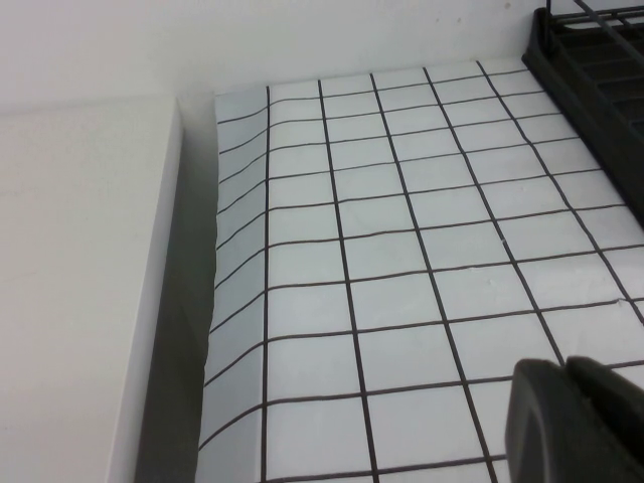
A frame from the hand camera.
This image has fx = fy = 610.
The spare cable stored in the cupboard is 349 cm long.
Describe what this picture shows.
A white surface with black grid lines fills most of the view, with a plain white panel on the left, a black object at the top right and part of a dark gripper at the lower right.
Depth to the grid-cloth table at (x=403, y=253), please. Roughly is fine. Don't use digits.
Forty-eight centimetres.
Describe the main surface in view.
It is a white surface with a grid of black lines.
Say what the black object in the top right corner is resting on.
the white grid-patterned surface
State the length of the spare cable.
The spare cable is 349 cm long.
